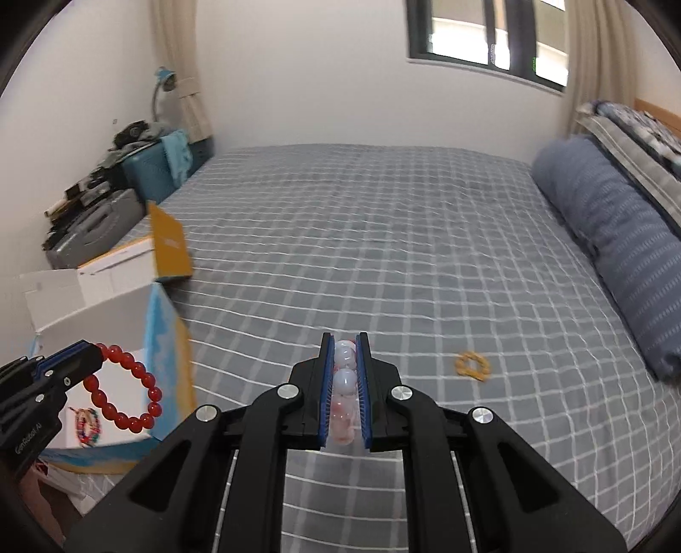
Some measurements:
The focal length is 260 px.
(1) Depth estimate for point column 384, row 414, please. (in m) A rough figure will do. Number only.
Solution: 0.07
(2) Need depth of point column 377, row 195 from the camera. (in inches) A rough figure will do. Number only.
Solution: 29
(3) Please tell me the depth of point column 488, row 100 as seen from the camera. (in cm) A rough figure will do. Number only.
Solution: 77
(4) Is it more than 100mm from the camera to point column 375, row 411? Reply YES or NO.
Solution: NO.
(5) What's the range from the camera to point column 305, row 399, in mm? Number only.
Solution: 74
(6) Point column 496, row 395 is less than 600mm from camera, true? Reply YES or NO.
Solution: YES.
